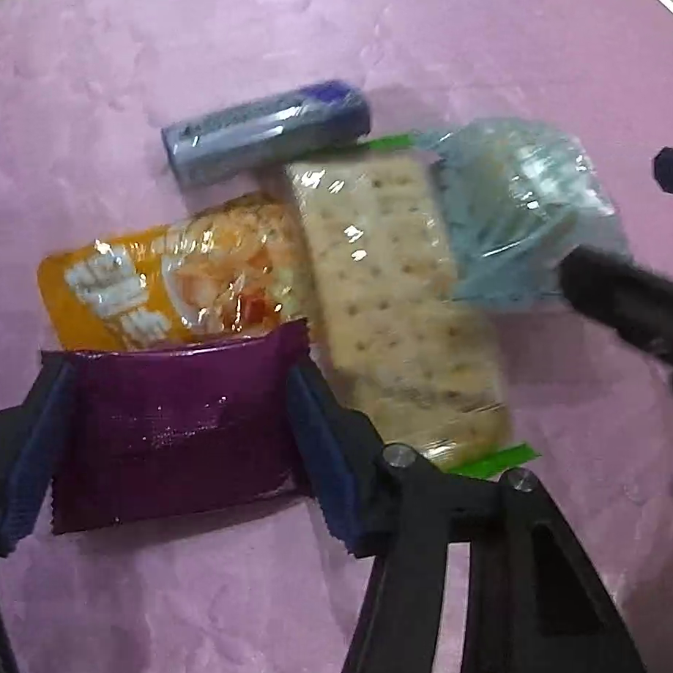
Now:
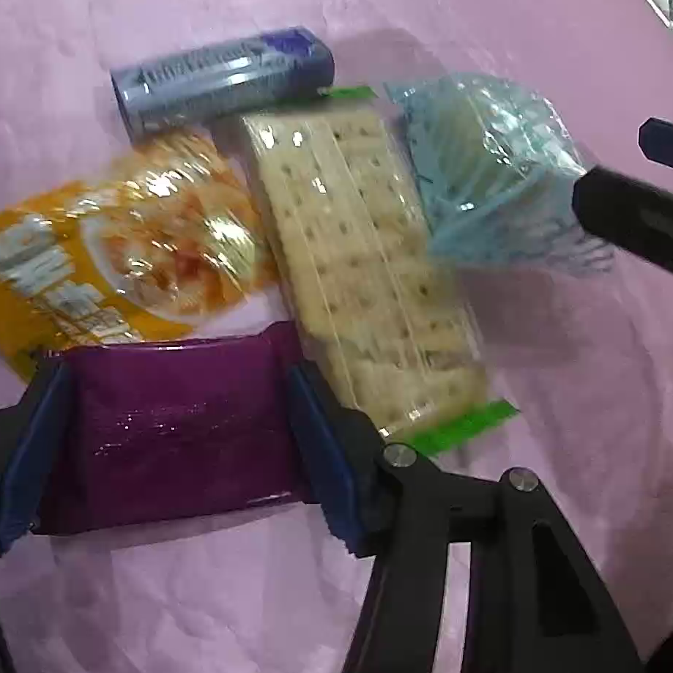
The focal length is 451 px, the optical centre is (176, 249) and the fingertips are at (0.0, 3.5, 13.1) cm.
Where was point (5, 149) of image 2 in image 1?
[62, 202]
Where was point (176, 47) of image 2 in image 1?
[221, 103]
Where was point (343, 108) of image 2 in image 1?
[382, 157]
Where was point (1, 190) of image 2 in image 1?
[60, 240]
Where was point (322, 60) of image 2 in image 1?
[357, 108]
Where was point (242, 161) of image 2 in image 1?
[288, 210]
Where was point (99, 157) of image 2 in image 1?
[152, 209]
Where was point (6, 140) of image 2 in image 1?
[63, 193]
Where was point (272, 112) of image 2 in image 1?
[313, 161]
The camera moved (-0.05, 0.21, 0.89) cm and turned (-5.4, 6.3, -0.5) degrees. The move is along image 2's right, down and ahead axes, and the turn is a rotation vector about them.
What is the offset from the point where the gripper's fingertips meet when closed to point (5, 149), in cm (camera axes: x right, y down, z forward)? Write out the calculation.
Match in image 1: (62, 202)
Lens distortion: too large to triangulate
Depth by eye ≈ 14.9 cm
Right of the camera ≈ -6.1 cm
Down from the camera ≈ -3.5 cm
Offset = (right, down, depth) − fingertips = (-6.1, -3.5, 14.9) − (0.0, 3.5, 13.1) = (-6.1, -7.0, 1.8) cm
Between the fingers? no
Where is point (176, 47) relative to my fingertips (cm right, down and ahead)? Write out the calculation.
Match in image 1: (221, 103)
Lens distortion: too large to triangulate
Depth by eye ≈ 16.6 cm
Right of the camera ≈ 0.0 cm
Down from the camera ≈ -8.0 cm
Offset = (right, down, depth) − fingertips = (0.0, -8.0, 16.6) − (0.0, 3.5, 13.1) = (0.0, -11.5, 3.5) cm
Between the fingers? no
